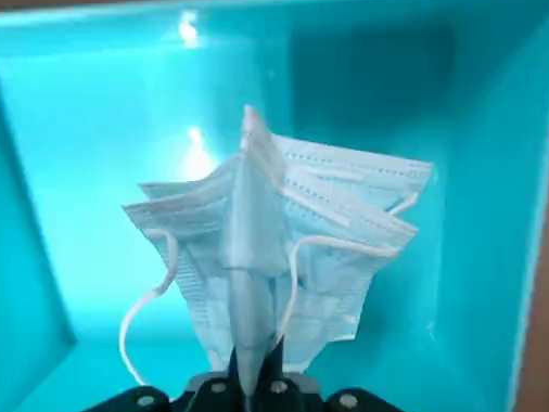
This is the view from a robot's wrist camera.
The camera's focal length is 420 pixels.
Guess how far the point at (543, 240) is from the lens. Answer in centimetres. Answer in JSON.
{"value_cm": 30.2}
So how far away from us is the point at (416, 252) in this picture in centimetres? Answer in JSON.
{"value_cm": 30.9}
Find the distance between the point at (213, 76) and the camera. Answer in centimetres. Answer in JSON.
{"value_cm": 27.4}
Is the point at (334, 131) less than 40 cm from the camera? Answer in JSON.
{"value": true}
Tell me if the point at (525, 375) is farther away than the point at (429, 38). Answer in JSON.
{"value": true}
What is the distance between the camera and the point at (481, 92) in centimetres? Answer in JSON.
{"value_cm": 23.7}
